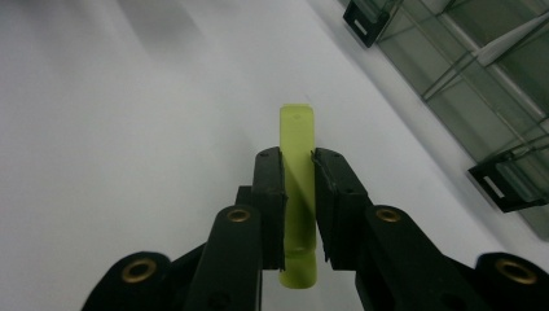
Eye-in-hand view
The camera sees the point at column 91, row 276 at a depth of 0.12 meters.
Between the point at column 87, row 66 and the point at column 97, row 277, the one that comes first in depth is the point at column 97, row 277.
In camera coordinates, the point at column 490, row 21 has a depth of 0.17 meters.
